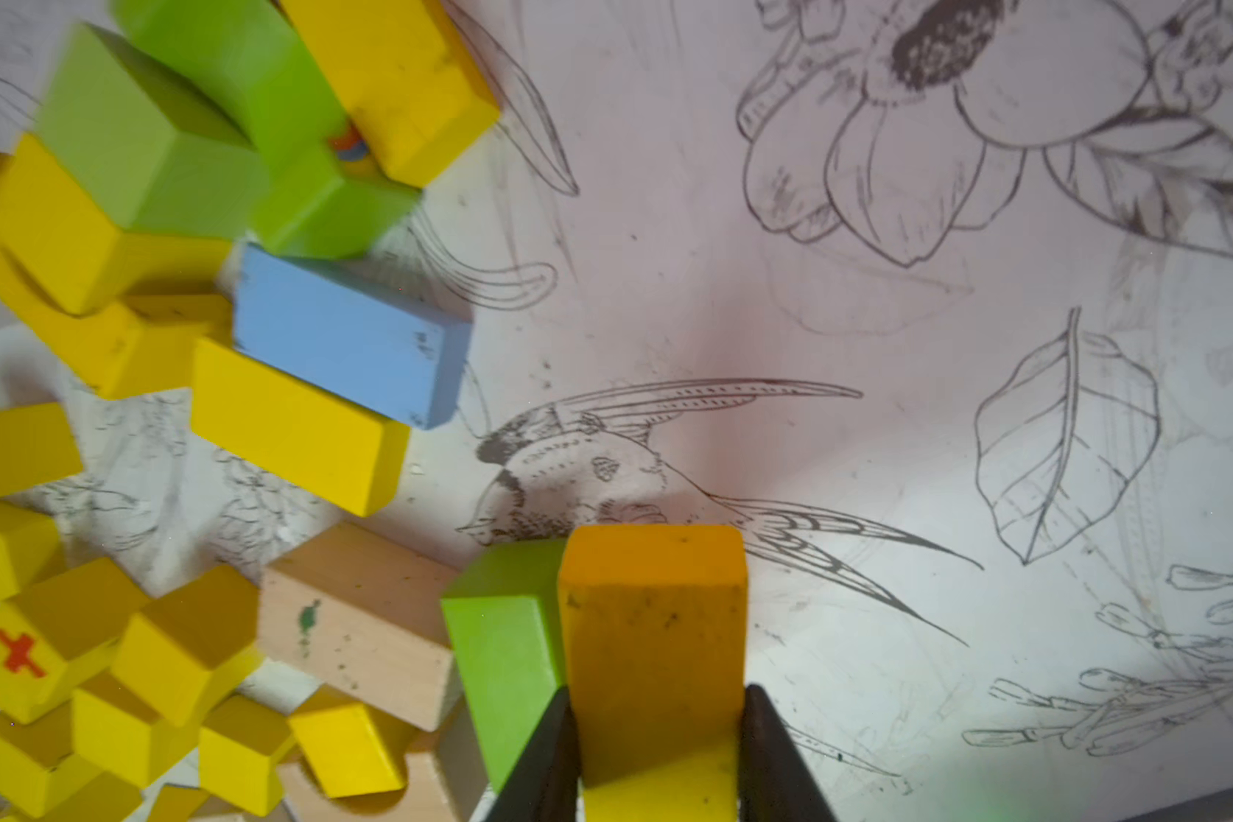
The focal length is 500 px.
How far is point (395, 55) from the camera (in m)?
0.11
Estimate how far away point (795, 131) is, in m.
0.12
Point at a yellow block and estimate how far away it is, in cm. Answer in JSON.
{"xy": [652, 584], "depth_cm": 7.7}
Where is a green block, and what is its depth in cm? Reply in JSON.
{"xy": [141, 139], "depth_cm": 11.5}
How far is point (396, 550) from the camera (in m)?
0.16
